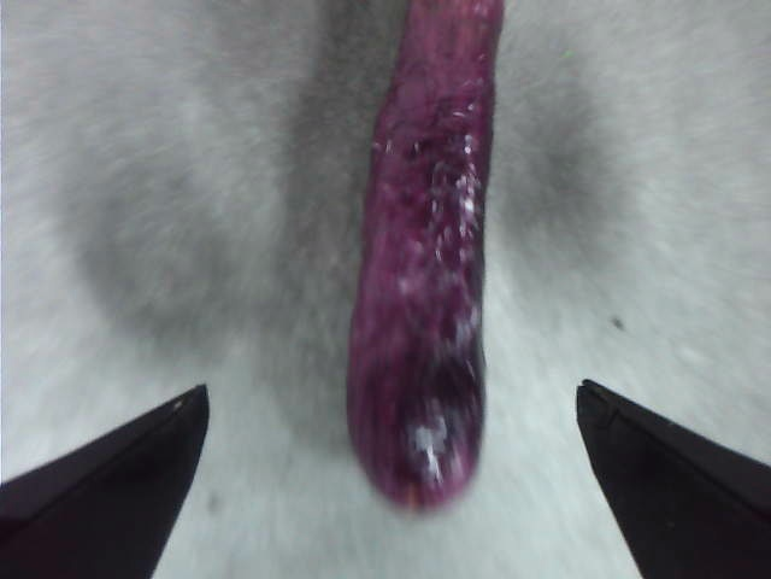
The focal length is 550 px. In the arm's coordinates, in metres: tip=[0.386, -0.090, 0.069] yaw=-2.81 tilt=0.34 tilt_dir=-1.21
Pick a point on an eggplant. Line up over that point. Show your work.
Eggplant: at (428, 278)
Spot straight below the gripper: (395, 384)
Gap right in the picture ≈ 0.010 m
Gap up in the picture ≈ 0.029 m
Picture right, in the arm's axes = (cos(yaw), sin(yaw)) = (cos(-2.81), sin(-2.81)) = (-0.946, -0.326)
Picture up, in the arm's axes = (-sin(yaw), cos(yaw)) = (0.326, -0.946)
Move = gap right × picture right + gap up × picture up = 0.010 × (-0.946, -0.326) + 0.029 × (0.326, -0.946) = (0.000, -0.031) m
Goal = tip + move = (0.386, -0.090) + (0.000, -0.031) = (0.386, -0.121) m
Distance to move = √(0.000² + (-0.031)²) = 0.031 m
Lined up already (within 0.02 m)? 0.031 ≥ 0.02, so no
